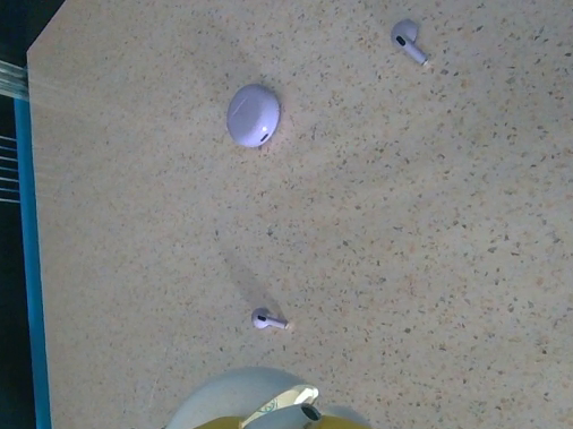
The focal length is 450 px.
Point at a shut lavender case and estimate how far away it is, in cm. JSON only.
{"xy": [253, 116], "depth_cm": 35.0}
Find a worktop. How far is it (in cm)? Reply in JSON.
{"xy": [498, 283], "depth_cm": 24.9}
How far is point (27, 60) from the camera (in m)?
0.712
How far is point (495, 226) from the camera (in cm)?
25.0
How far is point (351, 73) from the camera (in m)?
0.313
